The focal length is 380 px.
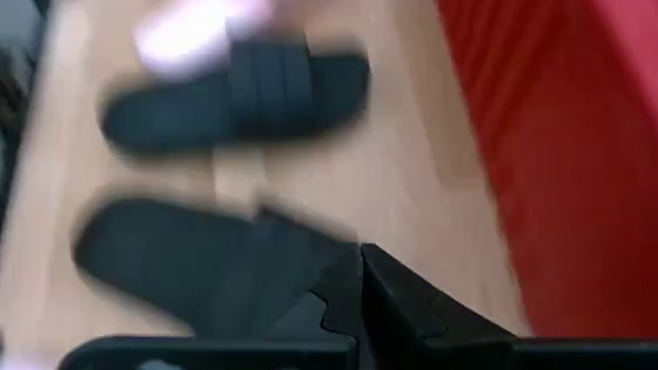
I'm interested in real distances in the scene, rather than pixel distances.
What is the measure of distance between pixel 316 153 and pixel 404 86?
0.105 metres

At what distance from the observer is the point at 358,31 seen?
38.5 cm

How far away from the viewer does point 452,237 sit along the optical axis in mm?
297

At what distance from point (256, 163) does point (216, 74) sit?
8.8 centimetres

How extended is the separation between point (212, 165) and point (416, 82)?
0.654 feet

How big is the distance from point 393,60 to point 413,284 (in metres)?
0.326

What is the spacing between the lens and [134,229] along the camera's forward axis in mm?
280

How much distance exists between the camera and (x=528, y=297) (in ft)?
0.877

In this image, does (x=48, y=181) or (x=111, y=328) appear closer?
(x=111, y=328)

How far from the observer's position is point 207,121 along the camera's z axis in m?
0.322

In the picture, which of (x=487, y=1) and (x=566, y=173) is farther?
(x=487, y=1)

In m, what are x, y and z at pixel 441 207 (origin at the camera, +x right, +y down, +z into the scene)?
(0.089, 0.018, 0.307)

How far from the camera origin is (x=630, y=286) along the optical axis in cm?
16.2

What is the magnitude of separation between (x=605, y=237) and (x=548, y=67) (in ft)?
0.297

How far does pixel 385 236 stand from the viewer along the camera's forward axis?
300mm

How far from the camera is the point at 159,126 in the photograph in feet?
1.058

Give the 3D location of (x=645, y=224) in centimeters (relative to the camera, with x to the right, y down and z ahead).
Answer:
(12.0, 1.5, 14.7)

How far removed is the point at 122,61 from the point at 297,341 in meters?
0.432

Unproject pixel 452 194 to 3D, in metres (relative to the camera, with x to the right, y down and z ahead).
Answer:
(0.100, 0.008, 0.311)

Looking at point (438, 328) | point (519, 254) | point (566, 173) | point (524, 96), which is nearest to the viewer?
point (438, 328)

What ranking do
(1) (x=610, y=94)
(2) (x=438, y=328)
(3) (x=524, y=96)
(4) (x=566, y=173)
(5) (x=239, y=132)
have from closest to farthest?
1. (2) (x=438, y=328)
2. (1) (x=610, y=94)
3. (4) (x=566, y=173)
4. (3) (x=524, y=96)
5. (5) (x=239, y=132)

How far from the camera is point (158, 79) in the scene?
13.55 inches
